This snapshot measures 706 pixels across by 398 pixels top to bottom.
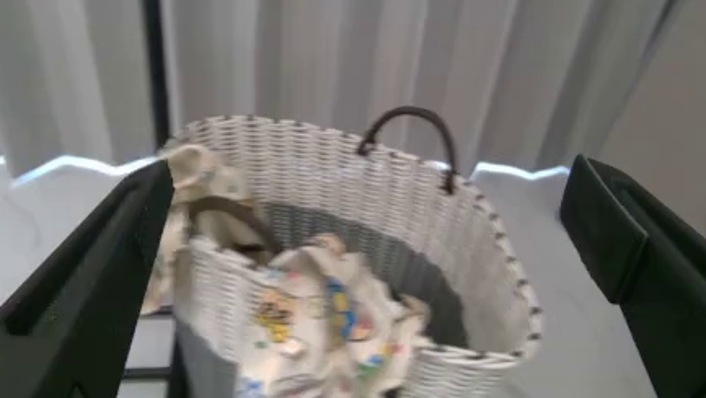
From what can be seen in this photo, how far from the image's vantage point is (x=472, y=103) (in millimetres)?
1382

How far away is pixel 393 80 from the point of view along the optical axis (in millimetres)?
1329

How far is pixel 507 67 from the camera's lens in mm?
1351

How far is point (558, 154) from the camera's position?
157.1cm

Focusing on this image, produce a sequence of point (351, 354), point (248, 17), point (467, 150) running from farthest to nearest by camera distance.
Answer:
point (467, 150) > point (248, 17) > point (351, 354)

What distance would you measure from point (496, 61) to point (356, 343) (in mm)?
1060

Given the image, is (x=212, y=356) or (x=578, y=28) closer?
(x=212, y=356)

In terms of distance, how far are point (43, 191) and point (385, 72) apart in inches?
34.78

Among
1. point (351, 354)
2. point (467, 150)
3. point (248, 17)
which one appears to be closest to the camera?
point (351, 354)

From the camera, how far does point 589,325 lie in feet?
3.74

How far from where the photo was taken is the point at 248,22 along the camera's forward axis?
3.845 feet

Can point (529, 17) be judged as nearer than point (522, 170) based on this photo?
Yes

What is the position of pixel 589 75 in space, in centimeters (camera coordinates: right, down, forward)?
(62.8, -32.8, 141.3)

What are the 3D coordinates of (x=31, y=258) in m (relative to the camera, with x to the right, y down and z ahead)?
(-0.664, 0.123, 1.051)

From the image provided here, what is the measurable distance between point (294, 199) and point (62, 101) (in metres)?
0.81

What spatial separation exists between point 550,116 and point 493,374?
1.16 m

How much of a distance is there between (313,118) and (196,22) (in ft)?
1.22

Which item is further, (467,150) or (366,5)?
(467,150)

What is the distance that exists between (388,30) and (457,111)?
299 mm

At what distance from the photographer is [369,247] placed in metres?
0.80

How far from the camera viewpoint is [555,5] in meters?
1.26

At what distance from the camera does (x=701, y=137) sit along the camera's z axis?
42.96 inches

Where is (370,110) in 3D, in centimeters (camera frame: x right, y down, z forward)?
(4.5, -23.3, 137.9)
